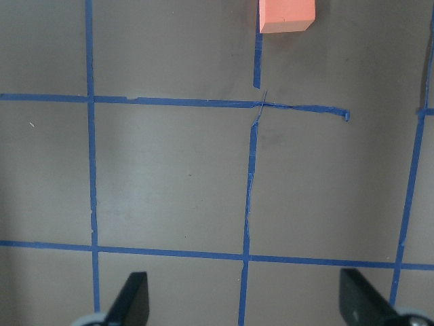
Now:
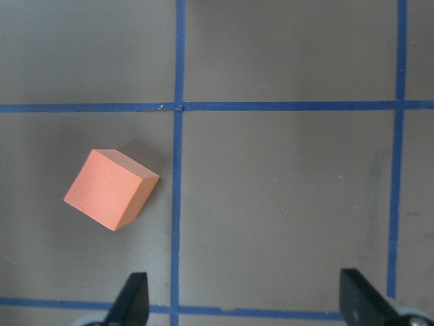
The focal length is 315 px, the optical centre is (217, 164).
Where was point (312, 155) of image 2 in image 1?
out of view
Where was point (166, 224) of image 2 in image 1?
[81, 27]
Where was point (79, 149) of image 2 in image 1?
out of view
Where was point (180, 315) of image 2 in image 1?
[95, 104]
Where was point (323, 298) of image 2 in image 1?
[205, 89]
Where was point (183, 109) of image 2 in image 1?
out of view
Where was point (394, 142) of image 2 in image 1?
out of view
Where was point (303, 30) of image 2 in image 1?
out of view
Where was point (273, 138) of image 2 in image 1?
out of view
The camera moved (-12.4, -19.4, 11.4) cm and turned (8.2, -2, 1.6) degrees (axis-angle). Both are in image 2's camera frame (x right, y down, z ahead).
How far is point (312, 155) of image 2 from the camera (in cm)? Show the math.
In image 1: out of view, so can't triangulate
Depth ~ 35.0 cm
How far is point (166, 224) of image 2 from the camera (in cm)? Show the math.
In image 1: (81, 27)
Lens distortion: small
Without the rotation = (81, 27) rotated by (-8.2, 2, -1.6) degrees = (97, 83)
Parallax in y = 83 - 224 = -141 px
Pixels from centre = 83 - 164 = -81 px
Depth = (focal length * move down - pixels from centre * move ahead) / parallax = (315 * (-19.4) - (-81) * 11.4) / (-141) = (-6111 - (-923.4)) / (-141) = -5187.6 / (-141) = 36.8 cm
